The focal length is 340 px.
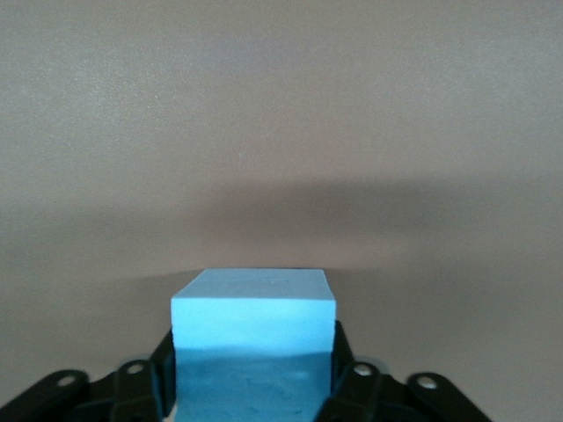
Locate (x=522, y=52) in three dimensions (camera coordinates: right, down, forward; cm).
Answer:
(12.2, -8.2, 17.2)

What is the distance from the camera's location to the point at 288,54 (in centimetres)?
16.4

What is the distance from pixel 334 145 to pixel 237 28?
0.073 meters

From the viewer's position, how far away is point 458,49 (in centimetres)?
16.9

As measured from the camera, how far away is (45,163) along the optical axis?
165 mm

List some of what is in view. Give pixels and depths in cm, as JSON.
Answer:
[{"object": "sky-blue cube", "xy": [254, 308], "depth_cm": 13.3}]

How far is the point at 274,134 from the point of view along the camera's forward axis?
17.0cm

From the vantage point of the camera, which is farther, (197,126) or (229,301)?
(197,126)

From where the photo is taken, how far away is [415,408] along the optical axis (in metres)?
0.099

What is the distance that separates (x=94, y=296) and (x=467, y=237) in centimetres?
20.5

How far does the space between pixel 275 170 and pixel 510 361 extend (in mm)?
183

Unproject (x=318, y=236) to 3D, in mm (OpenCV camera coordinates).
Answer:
(19, 13, 182)

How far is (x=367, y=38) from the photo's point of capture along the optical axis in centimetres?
16.5

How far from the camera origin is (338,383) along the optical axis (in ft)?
0.367

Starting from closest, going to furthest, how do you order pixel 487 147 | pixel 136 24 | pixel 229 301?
pixel 229 301 < pixel 136 24 < pixel 487 147

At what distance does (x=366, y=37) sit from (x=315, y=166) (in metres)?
0.067

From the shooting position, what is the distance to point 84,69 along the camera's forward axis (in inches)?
6.26

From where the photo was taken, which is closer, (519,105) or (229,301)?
(229,301)
